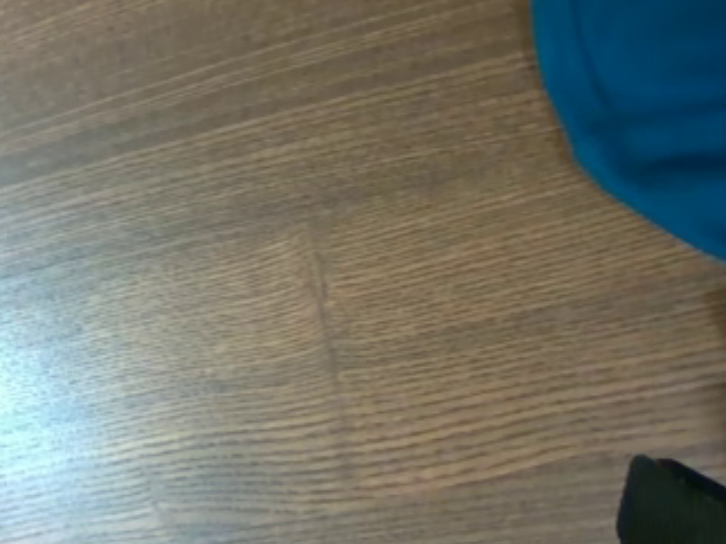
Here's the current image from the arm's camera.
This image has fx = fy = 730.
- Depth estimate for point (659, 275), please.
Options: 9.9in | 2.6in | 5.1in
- 9.9in
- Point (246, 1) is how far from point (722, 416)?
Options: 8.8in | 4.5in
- 8.8in
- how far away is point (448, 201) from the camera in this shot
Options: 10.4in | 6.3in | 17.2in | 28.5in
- 10.4in
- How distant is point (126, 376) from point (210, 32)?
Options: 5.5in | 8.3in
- 5.5in
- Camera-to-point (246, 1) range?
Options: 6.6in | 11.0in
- 11.0in
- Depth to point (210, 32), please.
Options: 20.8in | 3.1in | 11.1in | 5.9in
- 11.1in
